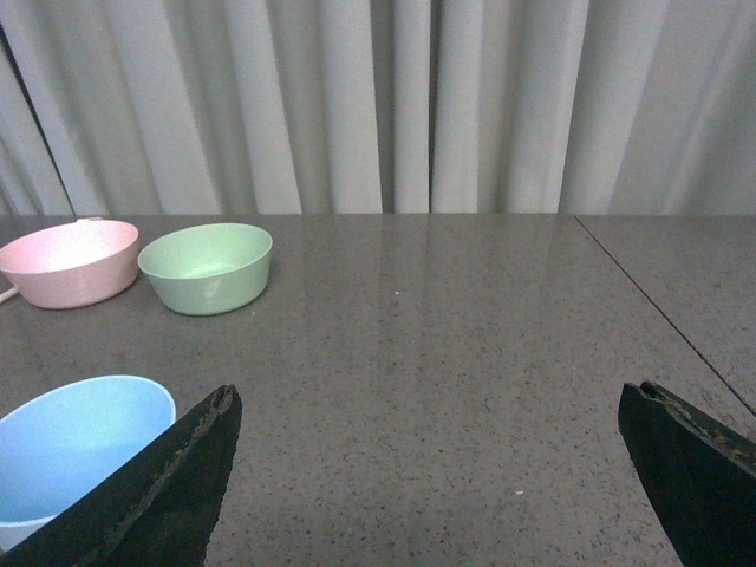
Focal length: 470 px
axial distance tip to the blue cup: 0.081 metres
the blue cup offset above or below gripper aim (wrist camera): down by 0.104 metres
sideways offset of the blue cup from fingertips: left by 0.157 metres
